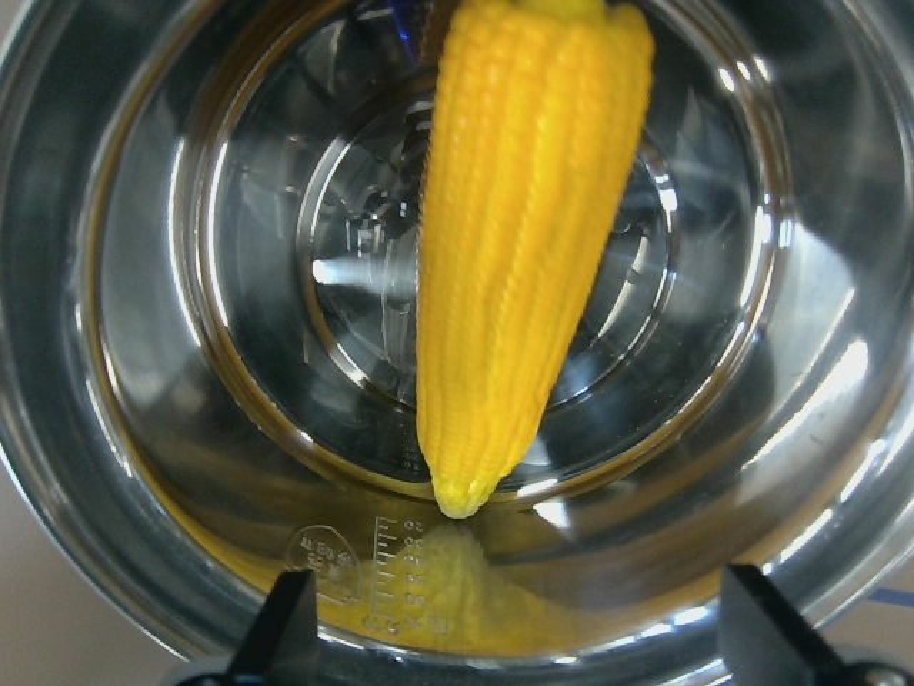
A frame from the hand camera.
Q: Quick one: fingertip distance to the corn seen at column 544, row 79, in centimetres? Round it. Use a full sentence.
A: The distance separating the corn seen at column 544, row 79 from the fingertips is 12 cm.
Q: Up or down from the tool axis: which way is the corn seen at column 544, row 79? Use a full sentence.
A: To aim directly at the corn seen at column 544, row 79, the end effector must shift, in its own frame, up.
